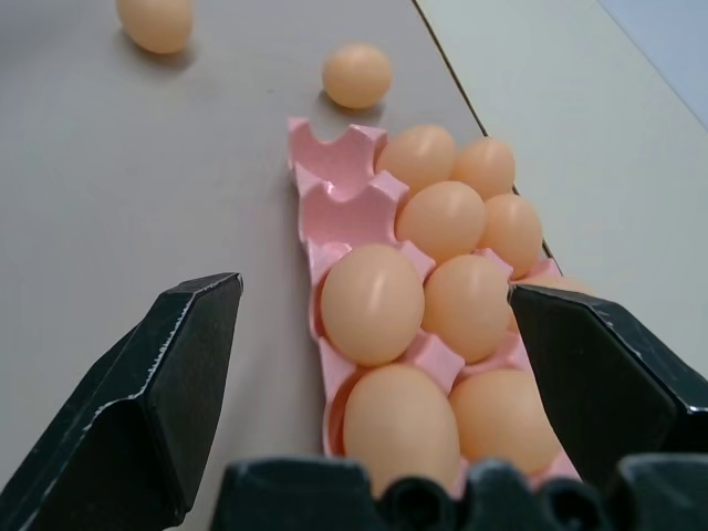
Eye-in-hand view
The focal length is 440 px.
Prompt: Need to know the nearer one: point (516, 232) or point (397, 322).
Response: Point (397, 322), by the look of it.

Prompt: Which is farther out, point (465, 101) or point (471, 428)?
Response: Point (465, 101) is the more distant one.

Prompt: Check which of point (217, 409) and point (389, 261) is farther from the camera.
Response: Point (389, 261) is farther.

Prompt: Checking: how far is point (315, 281) from my camera right now? In inches, please.
Response: It's 6.9 inches away.

